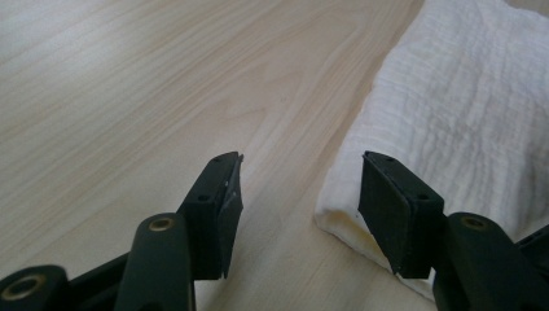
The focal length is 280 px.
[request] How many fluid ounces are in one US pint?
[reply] 16 fluid ounces
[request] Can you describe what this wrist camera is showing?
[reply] The camera looks down on a light surface with a wood-grain pattern. A white, slightly crinkled piece of fabric lies on the right side, and the two dark fingers of a gripper reach in from the bottom, one of them in front of the fabric.
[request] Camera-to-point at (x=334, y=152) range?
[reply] 162 mm
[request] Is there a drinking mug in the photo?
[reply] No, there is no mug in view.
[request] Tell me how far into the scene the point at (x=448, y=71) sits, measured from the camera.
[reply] 193 mm
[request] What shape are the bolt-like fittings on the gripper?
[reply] Round
